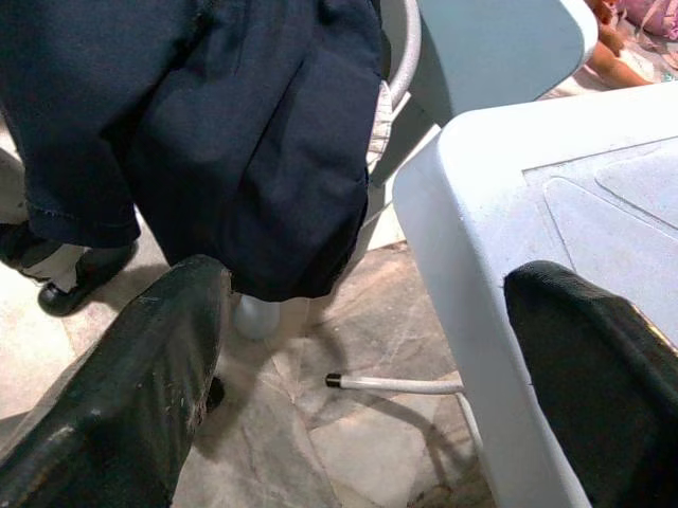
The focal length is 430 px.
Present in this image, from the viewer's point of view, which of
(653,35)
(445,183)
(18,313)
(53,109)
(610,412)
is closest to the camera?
(610,412)

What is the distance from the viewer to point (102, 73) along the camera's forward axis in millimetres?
244

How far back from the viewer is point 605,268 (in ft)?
0.442

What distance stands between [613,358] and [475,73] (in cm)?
44.2

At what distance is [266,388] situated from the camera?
2.649 ft

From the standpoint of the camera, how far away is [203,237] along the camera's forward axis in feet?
0.942

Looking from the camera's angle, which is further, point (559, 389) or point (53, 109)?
point (53, 109)

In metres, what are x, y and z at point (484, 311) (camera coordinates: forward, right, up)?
(0.126, 0.043, -0.018)

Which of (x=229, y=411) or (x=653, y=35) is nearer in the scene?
(x=229, y=411)

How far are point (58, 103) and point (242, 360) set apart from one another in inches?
25.33

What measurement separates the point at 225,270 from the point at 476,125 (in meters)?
0.096

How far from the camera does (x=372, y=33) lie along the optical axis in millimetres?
351

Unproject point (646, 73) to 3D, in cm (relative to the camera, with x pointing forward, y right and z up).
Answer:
(128.6, 92.3, 52.8)

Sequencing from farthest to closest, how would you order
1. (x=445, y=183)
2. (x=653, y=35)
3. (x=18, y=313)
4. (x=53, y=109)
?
(x=653, y=35), (x=18, y=313), (x=53, y=109), (x=445, y=183)

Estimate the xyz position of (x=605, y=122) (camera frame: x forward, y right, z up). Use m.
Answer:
(0.159, 0.099, 0.047)

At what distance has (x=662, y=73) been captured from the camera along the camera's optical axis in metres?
1.296

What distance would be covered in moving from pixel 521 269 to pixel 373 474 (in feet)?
2.684

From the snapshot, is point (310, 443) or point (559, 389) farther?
point (310, 443)

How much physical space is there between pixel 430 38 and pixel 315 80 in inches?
9.13

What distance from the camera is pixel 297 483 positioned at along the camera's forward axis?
0.772 meters

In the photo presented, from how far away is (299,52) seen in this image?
0.299m

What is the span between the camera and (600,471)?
7.1 cm

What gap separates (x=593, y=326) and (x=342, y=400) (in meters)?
0.810
